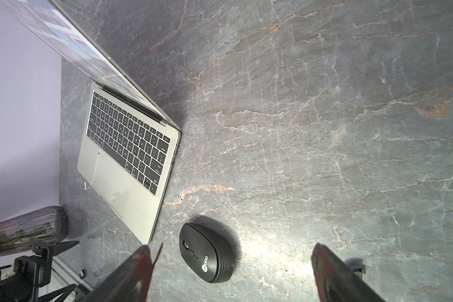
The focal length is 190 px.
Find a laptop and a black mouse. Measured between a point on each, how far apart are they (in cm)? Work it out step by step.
Laptop: at (130, 140), depth ≈ 37.0 cm
Black mouse: at (206, 251), depth ≈ 25.0 cm
Offset in the image plane ≈ 21.9 cm
Depth offset = 37.0 - 25.0 = 12.0 cm
Straight-line distance = sqrt(offset in the image plane^2 + depth offset^2) = sqrt(21.9^2 + 12.0^2) = 25.0 cm
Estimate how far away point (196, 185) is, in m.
0.295
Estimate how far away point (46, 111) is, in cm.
56.1
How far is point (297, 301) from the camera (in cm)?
22.0
